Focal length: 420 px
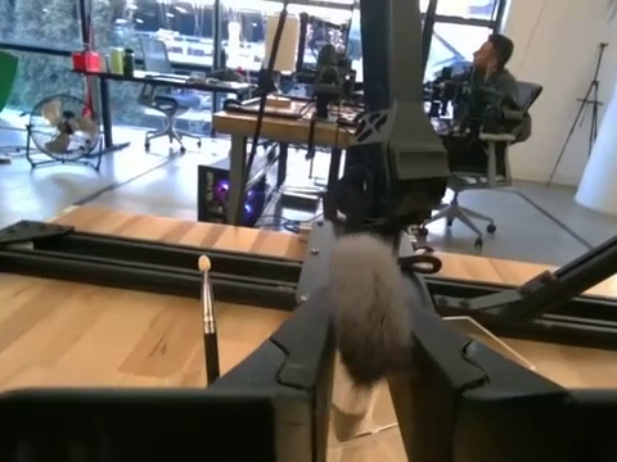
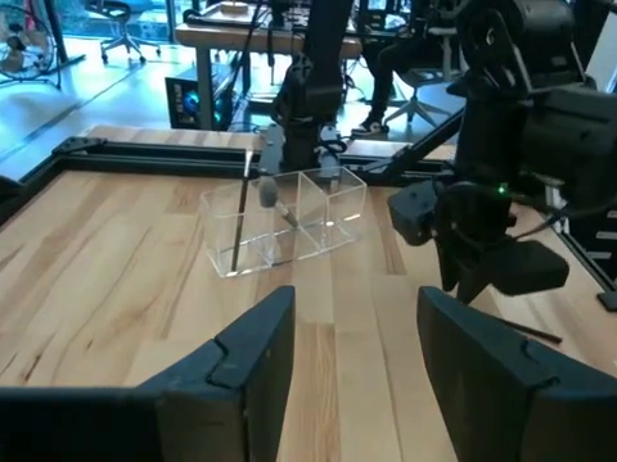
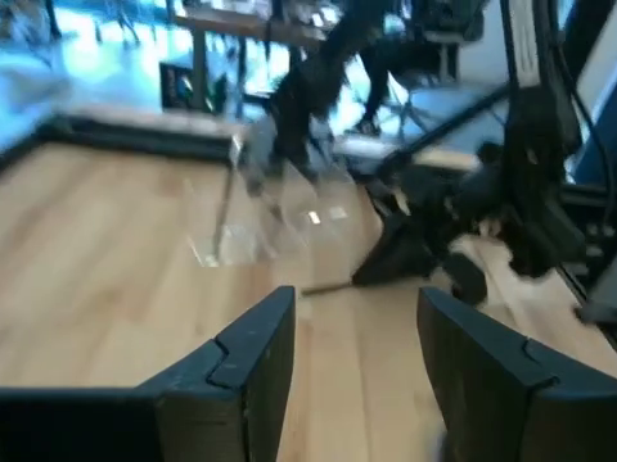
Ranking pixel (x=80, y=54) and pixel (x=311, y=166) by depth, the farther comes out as pixel (x=80, y=54).
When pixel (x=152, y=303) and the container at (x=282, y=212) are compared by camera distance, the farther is the container at (x=282, y=212).
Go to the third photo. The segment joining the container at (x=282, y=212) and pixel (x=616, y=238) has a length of 0.58 m.
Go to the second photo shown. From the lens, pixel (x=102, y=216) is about 0.55 m away.
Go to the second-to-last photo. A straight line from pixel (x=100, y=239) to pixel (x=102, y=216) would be 0.05 m long.
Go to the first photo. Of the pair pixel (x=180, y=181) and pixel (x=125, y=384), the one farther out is pixel (x=180, y=181).
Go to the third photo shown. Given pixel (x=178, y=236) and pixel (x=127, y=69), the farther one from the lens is pixel (x=127, y=69).
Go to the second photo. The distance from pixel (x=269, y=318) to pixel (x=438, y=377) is 0.04 m.
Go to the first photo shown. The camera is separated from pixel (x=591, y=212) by 3.81 m.
